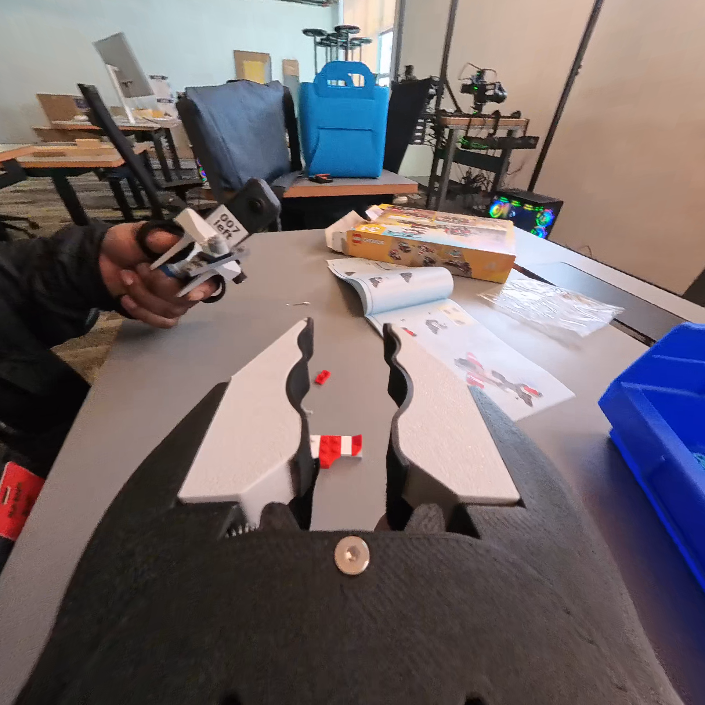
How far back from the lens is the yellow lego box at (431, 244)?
About 46.3 cm from the camera.
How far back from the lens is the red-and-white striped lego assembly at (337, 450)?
About 21.9 cm from the camera.
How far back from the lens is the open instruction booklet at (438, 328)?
About 35.7 cm from the camera.
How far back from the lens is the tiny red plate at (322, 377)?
About 28.2 cm from the camera.
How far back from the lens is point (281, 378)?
About 9.6 cm from the camera.
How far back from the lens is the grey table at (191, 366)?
About 29.5 cm from the camera.
